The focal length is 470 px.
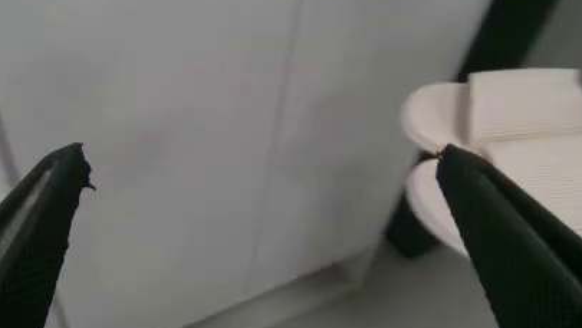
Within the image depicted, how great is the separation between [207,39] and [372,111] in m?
0.213

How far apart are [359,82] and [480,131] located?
17.3cm

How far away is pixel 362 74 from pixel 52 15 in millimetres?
270

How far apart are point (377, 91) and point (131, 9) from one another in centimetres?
26.0

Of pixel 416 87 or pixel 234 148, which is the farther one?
pixel 416 87

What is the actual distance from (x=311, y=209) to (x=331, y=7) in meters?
0.225

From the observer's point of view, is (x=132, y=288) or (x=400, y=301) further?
(x=400, y=301)

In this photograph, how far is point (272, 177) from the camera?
1.442ft

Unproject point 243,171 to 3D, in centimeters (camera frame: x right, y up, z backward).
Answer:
(-4.3, -0.7, -41.0)

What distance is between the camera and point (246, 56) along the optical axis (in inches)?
13.28

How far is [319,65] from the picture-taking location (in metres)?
0.389

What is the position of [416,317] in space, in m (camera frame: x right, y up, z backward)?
(0.212, -0.265, -0.833)

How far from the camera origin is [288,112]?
1.310ft

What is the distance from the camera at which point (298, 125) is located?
1.369ft

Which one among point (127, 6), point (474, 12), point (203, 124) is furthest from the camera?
point (474, 12)

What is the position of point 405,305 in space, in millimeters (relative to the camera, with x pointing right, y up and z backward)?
(197, -249, -845)

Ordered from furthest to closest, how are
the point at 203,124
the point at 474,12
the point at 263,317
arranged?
the point at 263,317 > the point at 474,12 > the point at 203,124

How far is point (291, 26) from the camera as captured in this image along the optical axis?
0.348m

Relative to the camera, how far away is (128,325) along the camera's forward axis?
45.4cm

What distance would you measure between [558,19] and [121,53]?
1.781 feet

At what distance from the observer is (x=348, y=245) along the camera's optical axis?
2.093ft

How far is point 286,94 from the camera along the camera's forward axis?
15.18 inches

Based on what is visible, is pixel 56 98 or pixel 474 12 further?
pixel 474 12
